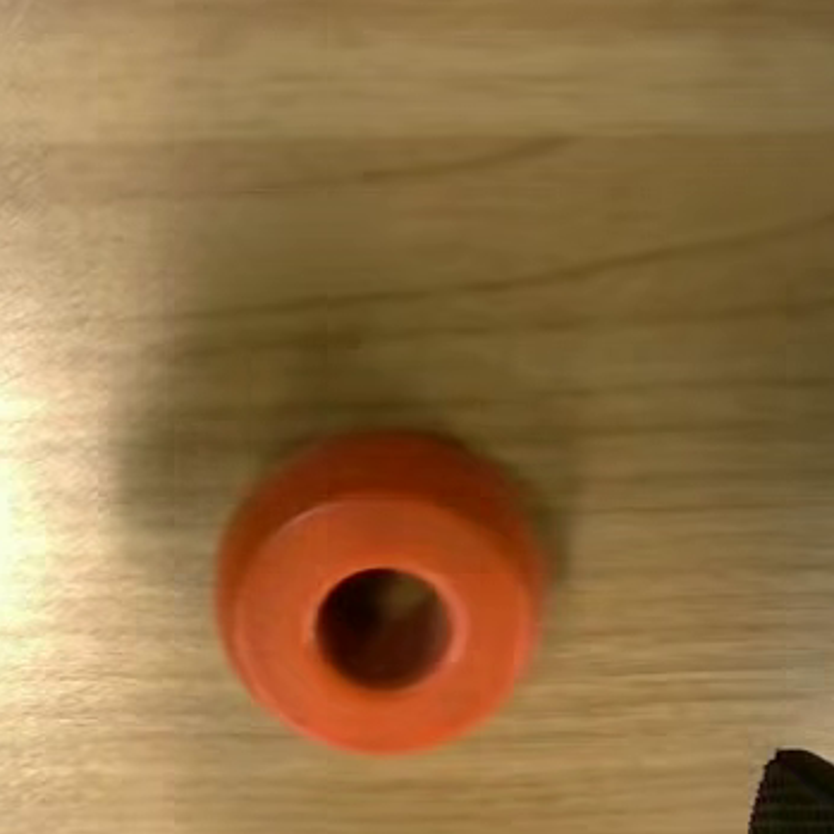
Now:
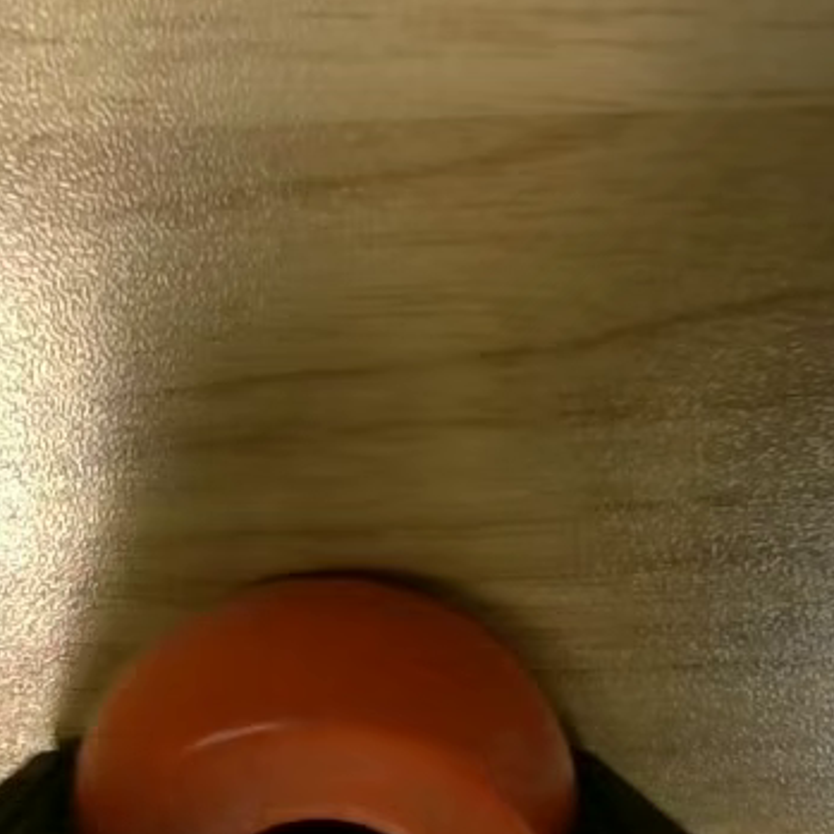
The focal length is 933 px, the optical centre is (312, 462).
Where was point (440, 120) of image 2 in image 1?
[447, 137]
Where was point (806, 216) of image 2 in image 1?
[666, 199]
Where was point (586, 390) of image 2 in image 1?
[536, 308]
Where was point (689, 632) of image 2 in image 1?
[608, 479]
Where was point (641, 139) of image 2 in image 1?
[566, 151]
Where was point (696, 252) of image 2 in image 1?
[601, 220]
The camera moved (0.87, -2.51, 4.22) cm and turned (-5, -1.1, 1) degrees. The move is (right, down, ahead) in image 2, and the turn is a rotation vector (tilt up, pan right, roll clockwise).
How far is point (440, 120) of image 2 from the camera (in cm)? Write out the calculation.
Match in image 1: (447, 137)
Lens distortion: small
With the camera's turn undone = (447, 137) rotated by (5, 1.1, -1) degrees = (464, 39)
Disparity in y = 39 - 120 = -81 px
Pixels from centre = 39 - 462 = -423 px
Depth = (focal length * move down - pixels from centre * move ahead) / disparity = (933 * (-2.51) - (-423) * 4.22) / (-81) = (-2341.83 - (-1785.06)) / (-81) = -556.77 / (-81) = 6.9 cm
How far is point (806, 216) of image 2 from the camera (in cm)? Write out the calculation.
Match in image 1: (666, 199)
Lens distortion: small
With the camera's turn undone = (666, 199) rotated by (5, 1.1, -1) degrees = (692, 100)
Disparity in y = 100 - 216 = -116 px
Pixels from centre = 100 - 462 = -362 px
Depth = (focal length * move down - pixels from centre * move ahead) / disparity = (933 * (-2.51) - (-362) * 4.22) / (-116) = (-2341.83 - (-1527.64)) / (-116) = -814.19 / (-116) = 7.0 cm
